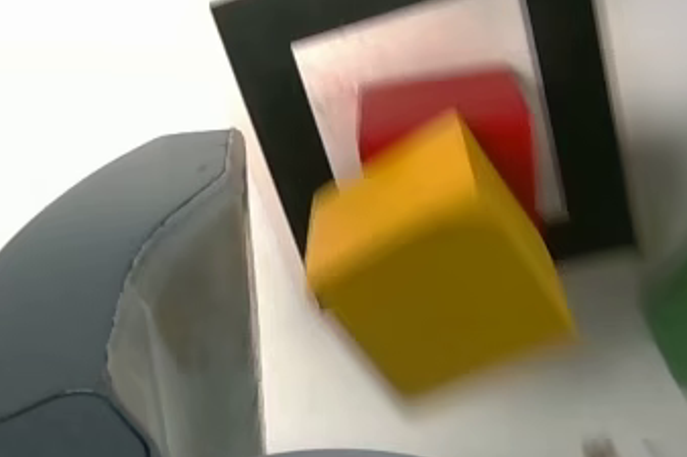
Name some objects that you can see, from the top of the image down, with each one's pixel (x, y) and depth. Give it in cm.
- red cube: [490, 102]; 18.9 cm
- yellow cube: [427, 260]; 15.2 cm

